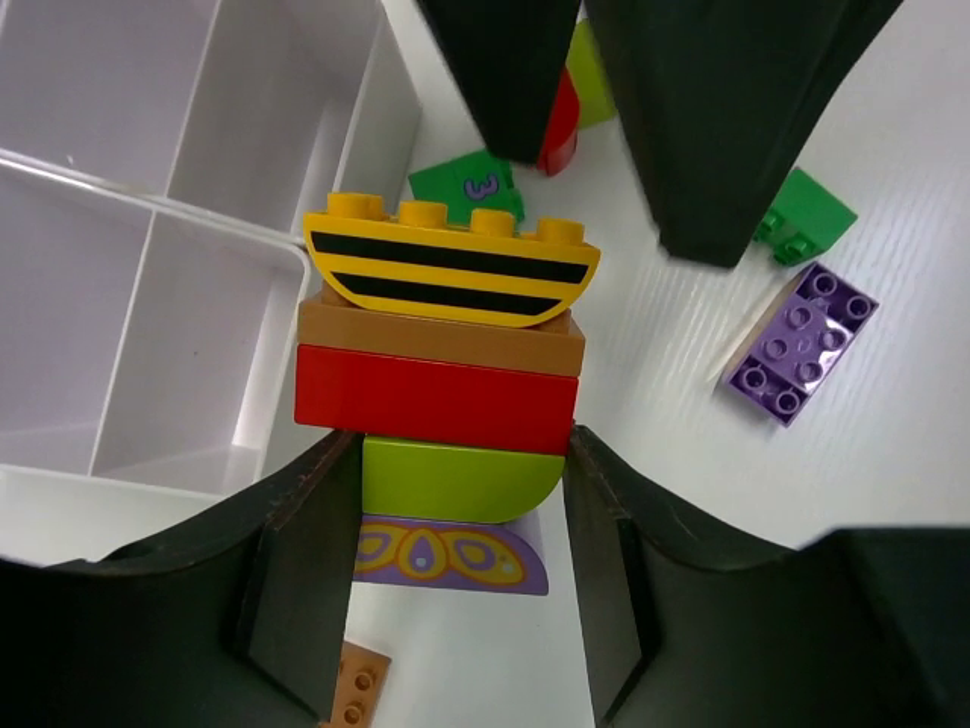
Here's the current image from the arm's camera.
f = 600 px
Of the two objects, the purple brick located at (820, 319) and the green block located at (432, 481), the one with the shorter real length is the green block.
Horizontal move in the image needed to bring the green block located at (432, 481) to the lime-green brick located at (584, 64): right.
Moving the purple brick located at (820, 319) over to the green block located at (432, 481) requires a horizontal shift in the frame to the left.
